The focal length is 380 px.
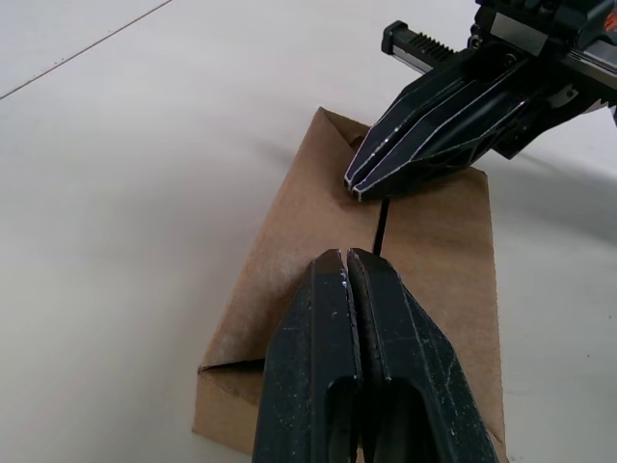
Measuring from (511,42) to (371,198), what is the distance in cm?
7.3

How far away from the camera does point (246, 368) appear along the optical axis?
80 millimetres

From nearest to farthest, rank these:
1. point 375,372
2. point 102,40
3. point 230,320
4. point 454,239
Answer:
point 375,372, point 230,320, point 454,239, point 102,40

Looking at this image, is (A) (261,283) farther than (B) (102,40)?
No

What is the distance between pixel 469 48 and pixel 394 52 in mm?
39

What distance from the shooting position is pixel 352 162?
0.12 metres

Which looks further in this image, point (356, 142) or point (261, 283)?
point (356, 142)

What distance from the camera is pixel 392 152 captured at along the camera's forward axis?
0.12 m

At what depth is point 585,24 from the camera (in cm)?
11.0

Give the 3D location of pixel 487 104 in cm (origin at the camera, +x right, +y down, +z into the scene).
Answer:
(5.6, -4.0, 12.0)

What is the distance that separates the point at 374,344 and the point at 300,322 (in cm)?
1.4

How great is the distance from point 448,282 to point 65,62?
27.1cm

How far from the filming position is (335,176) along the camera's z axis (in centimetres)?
12.2

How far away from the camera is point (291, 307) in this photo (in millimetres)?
71

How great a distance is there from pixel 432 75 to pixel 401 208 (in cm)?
5.0

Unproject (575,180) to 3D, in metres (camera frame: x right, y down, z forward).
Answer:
(0.192, -0.036, 0.272)

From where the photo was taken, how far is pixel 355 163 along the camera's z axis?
11.8 cm

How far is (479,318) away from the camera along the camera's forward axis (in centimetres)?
9.8

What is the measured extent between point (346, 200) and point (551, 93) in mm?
84

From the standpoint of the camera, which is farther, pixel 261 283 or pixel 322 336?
pixel 261 283

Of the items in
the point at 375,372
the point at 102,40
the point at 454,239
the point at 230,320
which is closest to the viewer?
the point at 375,372

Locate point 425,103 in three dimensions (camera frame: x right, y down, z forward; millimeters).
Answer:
(37, -40, 121)

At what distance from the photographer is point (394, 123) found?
0.12 m
